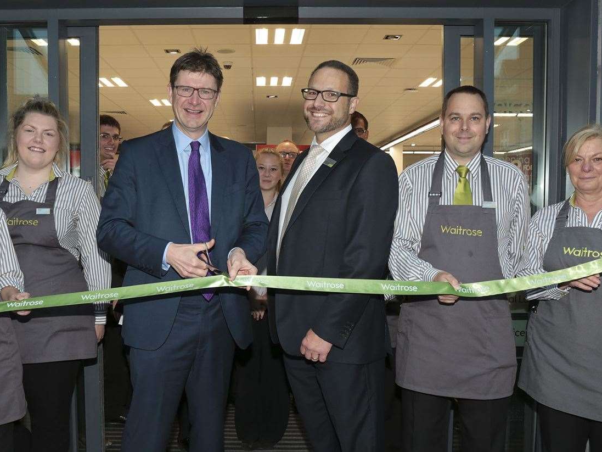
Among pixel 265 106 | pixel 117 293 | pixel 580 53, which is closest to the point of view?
pixel 117 293

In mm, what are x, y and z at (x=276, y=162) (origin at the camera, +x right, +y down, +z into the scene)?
(-183, -480, 4402)

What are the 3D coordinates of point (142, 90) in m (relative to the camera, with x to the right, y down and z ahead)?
(-3.23, -2.75, 11.80)

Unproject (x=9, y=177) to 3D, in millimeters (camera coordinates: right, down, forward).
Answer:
(-1371, -227, 2698)

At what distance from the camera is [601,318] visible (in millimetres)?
2441

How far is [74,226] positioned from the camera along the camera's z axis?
2.74 metres

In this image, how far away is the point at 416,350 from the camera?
2.59 meters

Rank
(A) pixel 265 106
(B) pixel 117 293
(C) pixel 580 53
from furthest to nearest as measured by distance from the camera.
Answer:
(A) pixel 265 106 → (C) pixel 580 53 → (B) pixel 117 293

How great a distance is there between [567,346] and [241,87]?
10.1 meters

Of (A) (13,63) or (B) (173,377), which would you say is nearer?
(B) (173,377)

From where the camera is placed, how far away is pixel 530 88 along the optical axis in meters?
3.30

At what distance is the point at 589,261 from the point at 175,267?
169cm

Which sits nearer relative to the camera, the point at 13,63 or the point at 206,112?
the point at 206,112

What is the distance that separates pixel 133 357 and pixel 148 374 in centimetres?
11

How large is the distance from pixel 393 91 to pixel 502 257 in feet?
32.6

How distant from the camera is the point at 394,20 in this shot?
3.20 m

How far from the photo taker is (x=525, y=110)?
10.8 ft

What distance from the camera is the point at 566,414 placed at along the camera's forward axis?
8.17 ft

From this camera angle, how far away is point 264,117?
15871 millimetres

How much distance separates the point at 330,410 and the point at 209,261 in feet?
2.64

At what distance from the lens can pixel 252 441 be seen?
3972mm

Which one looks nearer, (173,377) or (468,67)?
(173,377)

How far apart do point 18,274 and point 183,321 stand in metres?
0.79
